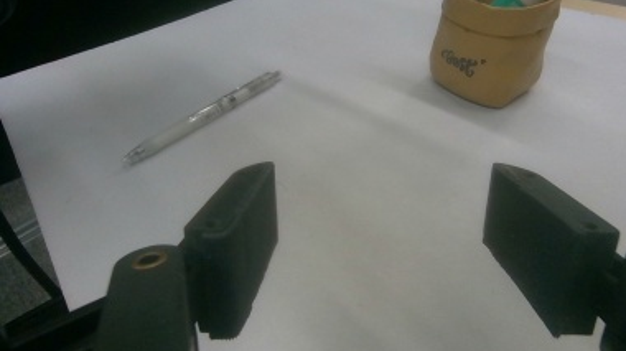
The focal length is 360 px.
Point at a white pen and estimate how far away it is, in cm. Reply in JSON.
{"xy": [266, 81], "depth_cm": 32.1}
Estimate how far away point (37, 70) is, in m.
0.38
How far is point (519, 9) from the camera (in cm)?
22.0
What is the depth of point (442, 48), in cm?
27.4
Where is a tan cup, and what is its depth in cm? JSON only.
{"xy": [488, 48], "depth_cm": 24.3}
